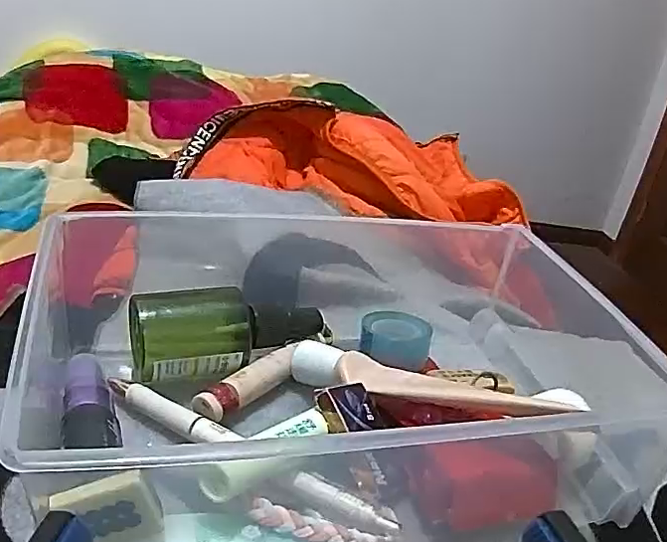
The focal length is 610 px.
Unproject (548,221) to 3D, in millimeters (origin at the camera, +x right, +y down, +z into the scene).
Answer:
(890, -223, 2435)

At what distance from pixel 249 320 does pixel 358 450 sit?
130 mm

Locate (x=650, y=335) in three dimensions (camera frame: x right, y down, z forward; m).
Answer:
(1.135, 0.199, 1.969)

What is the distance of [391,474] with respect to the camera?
17.4 cm

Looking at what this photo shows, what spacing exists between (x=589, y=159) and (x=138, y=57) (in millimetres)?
1951

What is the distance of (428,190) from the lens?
582 millimetres

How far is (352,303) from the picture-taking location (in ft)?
1.083

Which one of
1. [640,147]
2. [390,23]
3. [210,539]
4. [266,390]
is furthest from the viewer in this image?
[640,147]

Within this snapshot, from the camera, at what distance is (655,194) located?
2.242 m

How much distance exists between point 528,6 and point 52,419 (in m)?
2.095

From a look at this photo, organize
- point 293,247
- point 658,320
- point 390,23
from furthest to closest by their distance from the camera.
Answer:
1. point 658,320
2. point 390,23
3. point 293,247

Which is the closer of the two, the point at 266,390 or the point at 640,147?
the point at 266,390

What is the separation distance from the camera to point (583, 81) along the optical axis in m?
2.109

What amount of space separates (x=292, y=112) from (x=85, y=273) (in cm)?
38.3

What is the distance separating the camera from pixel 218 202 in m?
0.450

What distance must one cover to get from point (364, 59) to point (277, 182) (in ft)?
4.529

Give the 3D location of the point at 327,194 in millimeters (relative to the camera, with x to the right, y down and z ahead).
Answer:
(-5, -71, 559)

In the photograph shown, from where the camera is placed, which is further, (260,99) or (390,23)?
(390,23)

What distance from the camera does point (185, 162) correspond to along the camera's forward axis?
614 millimetres

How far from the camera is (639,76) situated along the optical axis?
7.097ft

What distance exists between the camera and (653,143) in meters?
2.266

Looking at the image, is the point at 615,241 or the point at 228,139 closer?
the point at 228,139

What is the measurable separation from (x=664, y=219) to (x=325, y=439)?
95.83 inches
